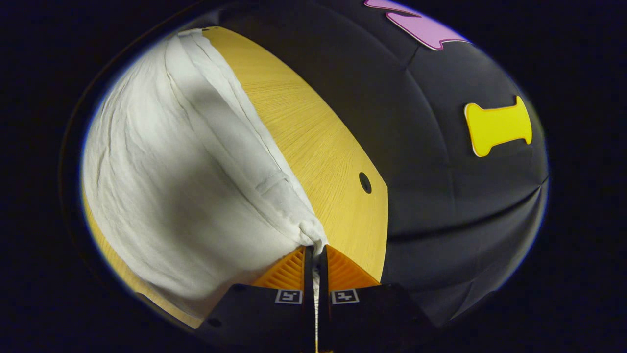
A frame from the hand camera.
Estimate how far pixel x=358, y=64 lies from pixel x=394, y=129 in the physical scene. In cm, please.

~19.9 centimetres

Pixel x=287, y=154 or pixel x=429, y=118, farther from camera?

pixel x=429, y=118

Camera-wise, pixel x=267, y=121 or pixel x=411, y=145, which is closer?

pixel x=267, y=121

